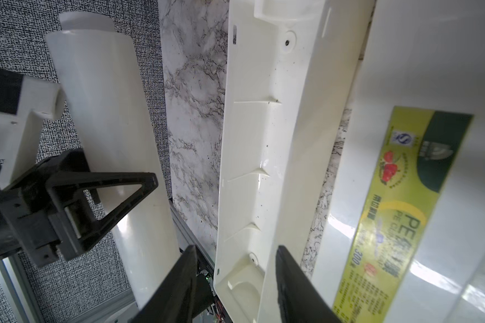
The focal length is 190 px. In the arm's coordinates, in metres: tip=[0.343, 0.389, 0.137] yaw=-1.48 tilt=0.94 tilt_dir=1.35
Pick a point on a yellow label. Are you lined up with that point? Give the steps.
Yellow label: at (425, 134)
Spot straight below the gripper: (346, 196)
Gap right in the image: about 0.043 m
Gap up in the image: about 0.057 m
Image right, in the arm's axes = (cos(yaw), sin(yaw)) = (cos(-1.48), sin(-1.48)) = (0.091, -0.996)
Image up, in the arm's axes = (-sin(yaw), cos(yaw)) = (0.996, 0.091)
Move = gap right * image right + gap up * image up = 0.043 * (0.091, -0.996) + 0.057 * (0.996, 0.091) = (0.061, -0.038) m
Goal = tip + move = (0.343, 0.389) + (0.061, -0.038) = (0.404, 0.351) m
Length of the move = sqrt(0.061^2 + (-0.038)^2) = 0.072 m
Lined up (within 0.02 m)? 0.072 >= 0.02, so no
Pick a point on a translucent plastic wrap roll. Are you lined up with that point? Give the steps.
Translucent plastic wrap roll: at (92, 53)
Spot straight below the gripper: (346, 196)
Gap right in the image: about -0.144 m
Gap up in the image: about 0.112 m
Image right, in the arm's axes = (cos(yaw), sin(yaw)) = (cos(-1.48), sin(-1.48)) = (0.091, -0.996)
Image up, in the arm's axes = (-sin(yaw), cos(yaw)) = (0.996, 0.091)
Move = gap right * image right + gap up * image up = -0.144 * (0.091, -0.996) + 0.112 * (0.996, 0.091) = (0.098, 0.154) m
Goal = tip + move = (0.343, 0.389) + (0.098, 0.154) = (0.441, 0.543) m
Length of the move = sqrt(0.098^2 + 0.154^2) = 0.183 m
Lined up (within 0.02 m)? 0.183 >= 0.02, so no
